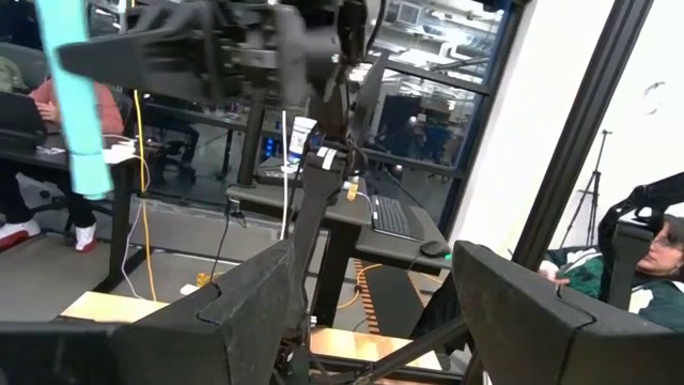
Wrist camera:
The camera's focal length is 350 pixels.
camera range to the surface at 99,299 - 664mm
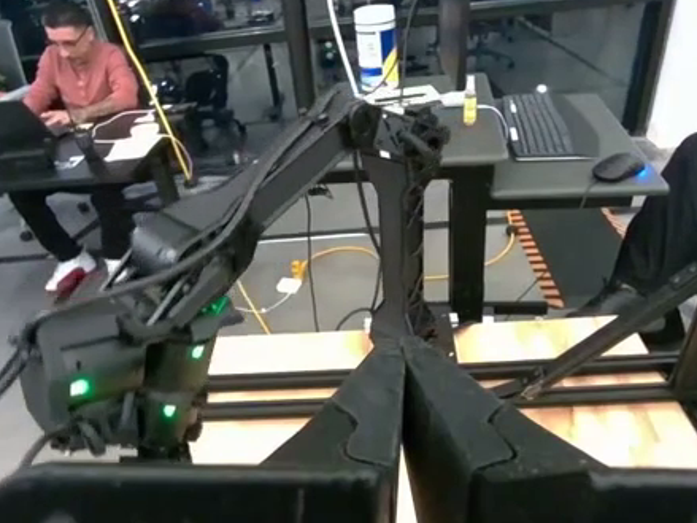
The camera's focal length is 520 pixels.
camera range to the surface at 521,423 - 66mm
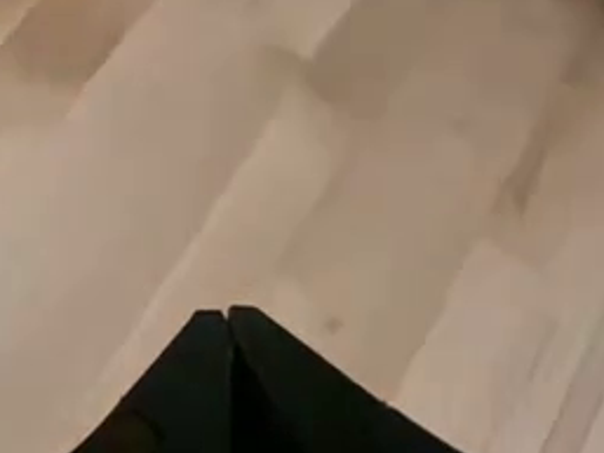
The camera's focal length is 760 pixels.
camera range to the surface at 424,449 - 69mm
